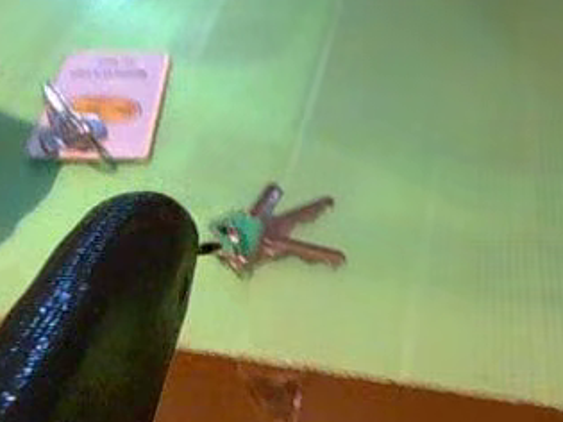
Okay, the spot at pixel (451, 322) versus the spot at pixel (56, 179): which one's closer to the camera?
A: the spot at pixel (56, 179)
B: the spot at pixel (451, 322)
Answer: B: the spot at pixel (451, 322)
Give me the depth of the spot at pixel (406, 163).
A: 50 mm
B: 91 mm
C: 166 mm
D: 303 mm
Answer: D: 303 mm
What is the true 3D distance from the spot at pixel (435, 2) to the spot at pixel (276, 4)?
A: 87 mm
B: 178 mm
Answer: A: 87 mm
Can you tell me whether the spot at pixel (236, 294) or the spot at pixel (276, 4) is closer to the camera?
A: the spot at pixel (236, 294)
B: the spot at pixel (276, 4)
Answer: A: the spot at pixel (236, 294)
